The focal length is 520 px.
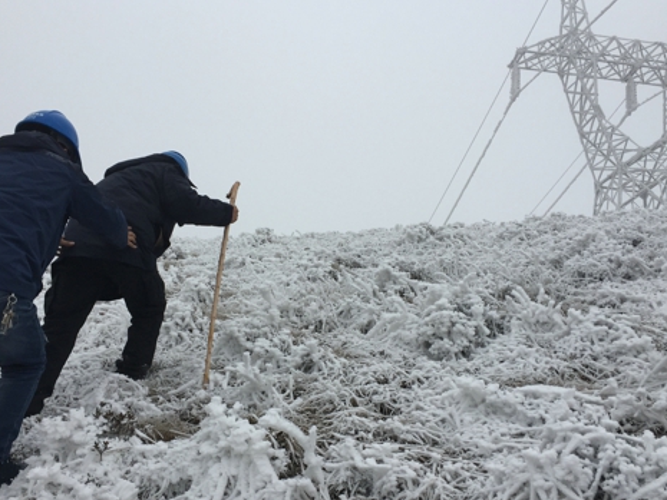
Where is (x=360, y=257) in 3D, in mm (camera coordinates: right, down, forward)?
(341, 98, 6621)

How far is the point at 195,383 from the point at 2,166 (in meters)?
2.02

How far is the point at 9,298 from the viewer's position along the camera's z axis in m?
2.57

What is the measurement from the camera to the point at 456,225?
790 centimetres

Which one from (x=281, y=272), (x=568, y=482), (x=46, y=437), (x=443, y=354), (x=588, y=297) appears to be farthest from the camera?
(x=281, y=272)

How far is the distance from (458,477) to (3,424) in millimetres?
2481

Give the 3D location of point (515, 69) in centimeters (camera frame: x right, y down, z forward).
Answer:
(497, -493, 1476)

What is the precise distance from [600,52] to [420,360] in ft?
45.3

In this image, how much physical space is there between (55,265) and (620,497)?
146 inches

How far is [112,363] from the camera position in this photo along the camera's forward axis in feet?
14.0

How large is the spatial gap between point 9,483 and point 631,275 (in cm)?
535

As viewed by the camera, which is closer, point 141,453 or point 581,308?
point 141,453

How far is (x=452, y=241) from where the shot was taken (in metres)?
6.70

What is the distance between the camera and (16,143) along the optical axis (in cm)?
291

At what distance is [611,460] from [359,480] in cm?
123

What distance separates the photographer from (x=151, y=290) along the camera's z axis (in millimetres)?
3886

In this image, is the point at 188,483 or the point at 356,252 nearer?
the point at 188,483

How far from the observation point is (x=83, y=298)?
3.65 meters

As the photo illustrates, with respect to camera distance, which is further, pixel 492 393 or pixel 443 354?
pixel 443 354

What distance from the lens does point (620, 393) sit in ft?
10.2

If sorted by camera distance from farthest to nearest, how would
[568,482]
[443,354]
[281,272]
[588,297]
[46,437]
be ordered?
[281,272], [588,297], [443,354], [46,437], [568,482]

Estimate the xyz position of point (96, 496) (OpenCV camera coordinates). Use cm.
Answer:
(-121, 126, 255)

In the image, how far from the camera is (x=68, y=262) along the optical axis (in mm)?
3649
